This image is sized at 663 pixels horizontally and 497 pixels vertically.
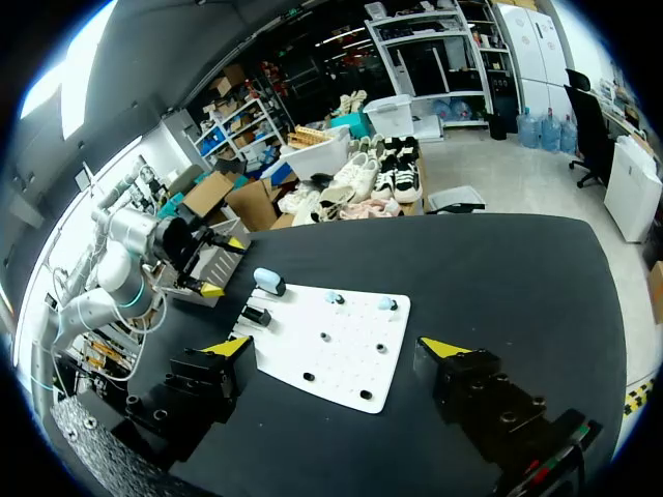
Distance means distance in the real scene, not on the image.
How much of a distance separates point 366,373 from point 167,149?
17.703 ft

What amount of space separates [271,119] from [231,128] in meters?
0.89

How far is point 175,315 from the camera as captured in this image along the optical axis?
51.3 cm

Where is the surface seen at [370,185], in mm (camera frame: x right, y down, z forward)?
(152, -331, 927)

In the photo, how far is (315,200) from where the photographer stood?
101.0cm

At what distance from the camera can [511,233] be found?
0.27 metres

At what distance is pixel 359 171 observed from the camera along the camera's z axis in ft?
3.10

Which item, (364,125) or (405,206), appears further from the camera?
(364,125)

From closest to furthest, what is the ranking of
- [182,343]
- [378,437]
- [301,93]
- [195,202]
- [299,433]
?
[378,437], [299,433], [182,343], [195,202], [301,93]

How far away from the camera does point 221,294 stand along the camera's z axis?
32.2 centimetres

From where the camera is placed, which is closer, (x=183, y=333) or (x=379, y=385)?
(x=379, y=385)

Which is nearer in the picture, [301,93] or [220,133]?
[301,93]

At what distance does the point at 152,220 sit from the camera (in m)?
0.32

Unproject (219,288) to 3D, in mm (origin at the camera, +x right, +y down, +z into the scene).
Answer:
(-192, 47, 320)

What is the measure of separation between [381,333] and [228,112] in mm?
4115

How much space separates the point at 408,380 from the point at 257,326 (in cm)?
26.1

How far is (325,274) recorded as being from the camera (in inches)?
14.98

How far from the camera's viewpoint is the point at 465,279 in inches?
10.50

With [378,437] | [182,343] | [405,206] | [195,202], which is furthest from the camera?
[195,202]

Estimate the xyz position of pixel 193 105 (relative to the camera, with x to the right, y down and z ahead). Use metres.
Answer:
(-3.219, -3.497, 3.185)

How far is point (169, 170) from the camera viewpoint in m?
3.39

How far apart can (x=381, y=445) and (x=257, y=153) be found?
4.07 meters

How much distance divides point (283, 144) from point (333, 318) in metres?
3.59
